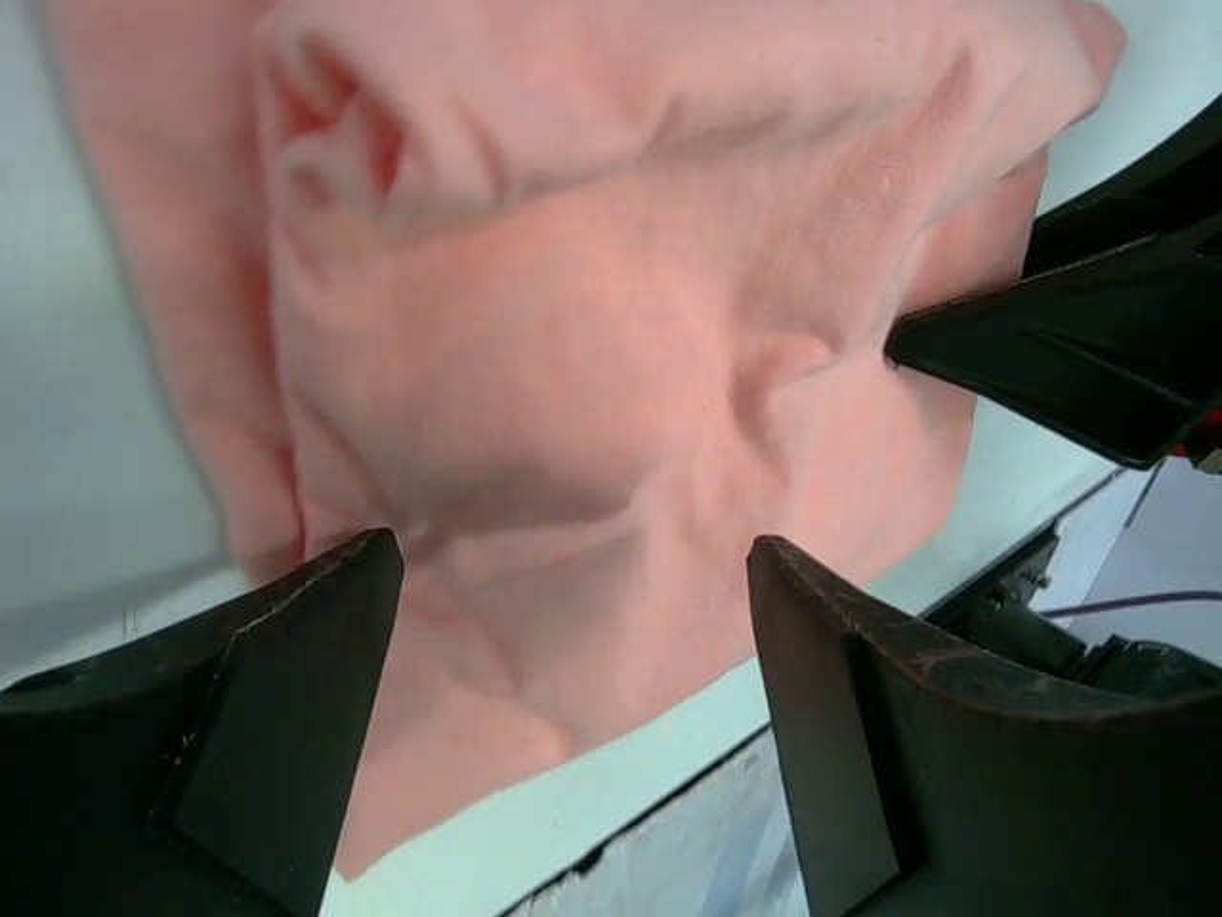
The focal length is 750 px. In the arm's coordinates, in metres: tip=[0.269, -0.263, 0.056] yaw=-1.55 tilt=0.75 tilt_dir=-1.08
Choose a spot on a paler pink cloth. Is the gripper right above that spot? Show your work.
Paler pink cloth: pixel (527, 285)
Going straight down, the gripper lands at: (533, 521)
Gap right in the picture ~ 0.002 m
Gap up in the picture ~ 0.050 m
Picture right, in the arm's axes = (cos(yaw), sin(yaw)) = (cos(-1.55), sin(-1.55)) = (0.021, -1.000)
Picture up, in the arm's axes = (-sin(yaw), cos(yaw)) = (1.000, 0.021)
Move = gap right * picture right + gap up * picture up = 0.002 * (0.021, -1.000) + 0.050 * (1.000, 0.021) = (0.050, -0.001) m
New position = tip + move = (0.269, -0.263) + (0.050, -0.001) = (0.319, -0.264) m
Length of the move = sqrt(0.050**2 + (-0.001)**2) = 0.050 m
Lined up (within 0.02 m)? 0.050 >= 0.02, so no
